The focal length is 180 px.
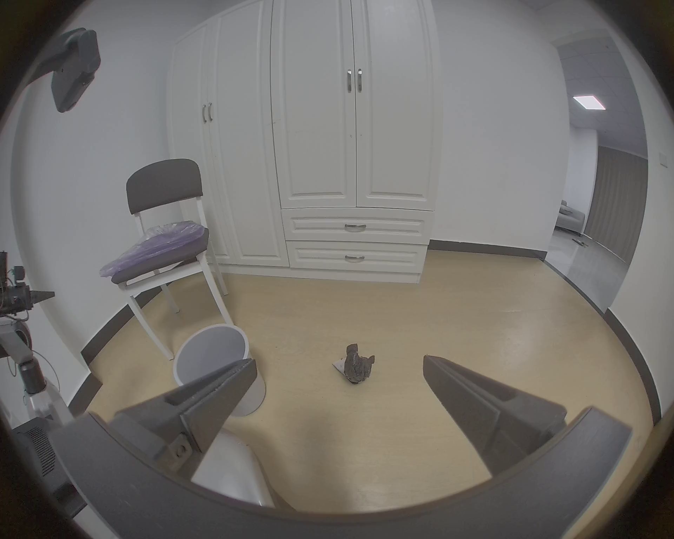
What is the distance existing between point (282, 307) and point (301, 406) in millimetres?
518

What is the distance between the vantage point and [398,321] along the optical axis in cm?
80.8

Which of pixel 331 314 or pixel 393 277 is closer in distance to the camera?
pixel 331 314

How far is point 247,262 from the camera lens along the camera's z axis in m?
1.14

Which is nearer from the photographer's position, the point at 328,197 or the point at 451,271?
the point at 328,197

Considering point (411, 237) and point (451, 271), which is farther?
point (451, 271)

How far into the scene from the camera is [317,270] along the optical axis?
111.2 cm

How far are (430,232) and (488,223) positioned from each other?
3.149 feet

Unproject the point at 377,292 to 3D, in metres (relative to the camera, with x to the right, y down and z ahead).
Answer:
(0.226, 0.127, 1.006)

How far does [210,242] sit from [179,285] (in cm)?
63.5

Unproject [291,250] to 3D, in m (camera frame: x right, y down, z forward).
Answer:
(-0.267, -0.117, 1.051)

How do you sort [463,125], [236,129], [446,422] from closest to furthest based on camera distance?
[446,422] < [236,129] < [463,125]

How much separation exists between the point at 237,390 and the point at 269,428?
57.5cm

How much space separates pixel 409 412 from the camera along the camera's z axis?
45.8cm

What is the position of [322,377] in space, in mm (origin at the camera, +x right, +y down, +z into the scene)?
(-50, 379, 585)

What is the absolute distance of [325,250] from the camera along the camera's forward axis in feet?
3.35

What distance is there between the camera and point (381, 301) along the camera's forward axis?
94.3 cm

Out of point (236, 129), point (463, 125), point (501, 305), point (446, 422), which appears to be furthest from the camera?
point (463, 125)

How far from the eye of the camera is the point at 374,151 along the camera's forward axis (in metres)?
0.73

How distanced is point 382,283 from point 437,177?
2.147 ft

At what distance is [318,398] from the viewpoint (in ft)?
1.70

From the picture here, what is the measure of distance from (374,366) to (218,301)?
65.2 centimetres

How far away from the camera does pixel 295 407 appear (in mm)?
488
